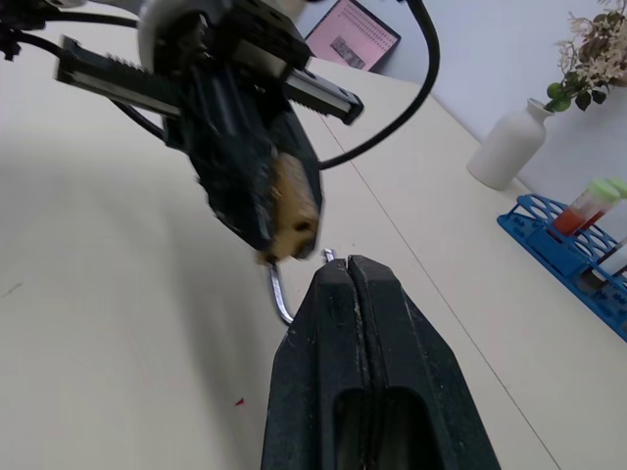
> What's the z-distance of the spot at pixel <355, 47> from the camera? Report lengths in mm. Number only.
1164
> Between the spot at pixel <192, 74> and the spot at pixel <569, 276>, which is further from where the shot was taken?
spot at pixel <569, 276>
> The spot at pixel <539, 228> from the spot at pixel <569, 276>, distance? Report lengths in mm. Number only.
71
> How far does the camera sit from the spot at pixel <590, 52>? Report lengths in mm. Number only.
519
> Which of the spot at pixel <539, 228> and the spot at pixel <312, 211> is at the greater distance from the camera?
spot at pixel <539, 228>
